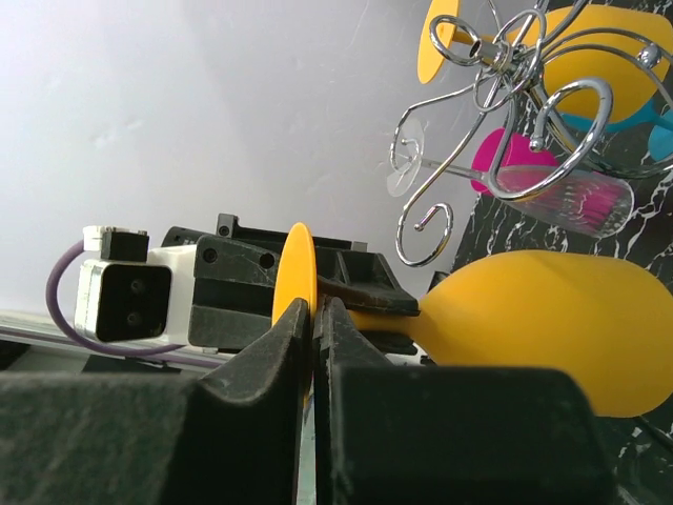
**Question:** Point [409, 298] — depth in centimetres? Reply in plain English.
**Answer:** In camera coordinates, point [409, 298] has a depth of 16.7 cm.

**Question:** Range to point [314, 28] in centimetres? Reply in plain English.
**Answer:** Point [314, 28] sits 73.0 cm from the camera.

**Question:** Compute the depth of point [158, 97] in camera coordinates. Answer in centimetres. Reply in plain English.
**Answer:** Measured from the camera, point [158, 97] is 72.3 cm away.

